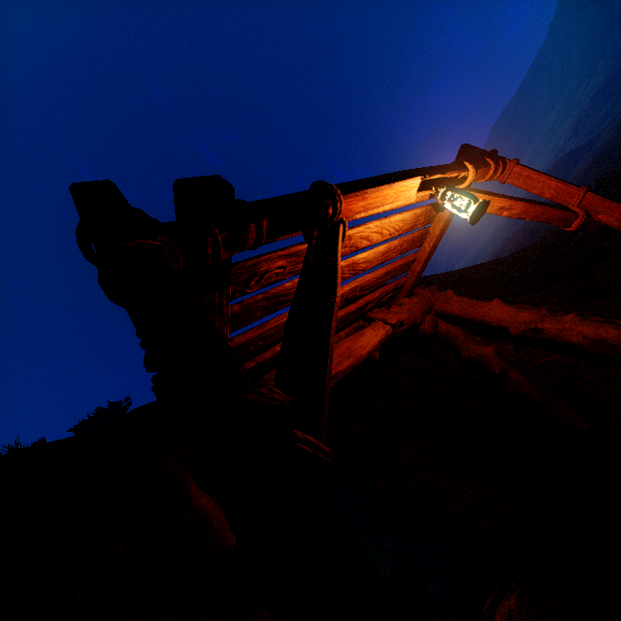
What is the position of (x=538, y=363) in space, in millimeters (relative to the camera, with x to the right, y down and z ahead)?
(3550, 825, 4844)

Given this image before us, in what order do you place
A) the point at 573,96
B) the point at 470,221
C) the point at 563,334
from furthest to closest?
the point at 573,96 > the point at 563,334 > the point at 470,221

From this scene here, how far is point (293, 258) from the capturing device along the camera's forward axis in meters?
2.71

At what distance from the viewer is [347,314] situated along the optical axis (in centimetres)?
430

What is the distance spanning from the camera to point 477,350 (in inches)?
206

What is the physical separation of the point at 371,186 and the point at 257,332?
5.44 feet

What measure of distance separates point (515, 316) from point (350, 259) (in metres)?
2.93

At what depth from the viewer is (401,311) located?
16.4 ft

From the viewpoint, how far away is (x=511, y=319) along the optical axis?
15.3ft

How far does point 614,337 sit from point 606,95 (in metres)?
63.7

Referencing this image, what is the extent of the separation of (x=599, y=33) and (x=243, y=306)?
288 ft

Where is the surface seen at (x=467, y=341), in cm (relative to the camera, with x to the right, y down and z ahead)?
(271, 53, 537)

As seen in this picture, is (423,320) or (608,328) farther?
(423,320)

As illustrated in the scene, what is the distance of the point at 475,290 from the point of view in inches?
269

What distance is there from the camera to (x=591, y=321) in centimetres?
412

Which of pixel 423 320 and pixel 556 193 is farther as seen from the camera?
pixel 423 320

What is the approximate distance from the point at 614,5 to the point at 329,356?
8446 centimetres

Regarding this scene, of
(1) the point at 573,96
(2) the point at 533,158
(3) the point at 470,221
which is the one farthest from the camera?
(2) the point at 533,158

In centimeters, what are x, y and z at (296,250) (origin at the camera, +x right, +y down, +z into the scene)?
(-12, -51, 267)

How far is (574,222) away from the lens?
380 centimetres

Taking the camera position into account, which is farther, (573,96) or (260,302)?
(573,96)

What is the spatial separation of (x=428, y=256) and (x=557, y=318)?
194 centimetres

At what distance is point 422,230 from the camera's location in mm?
4469
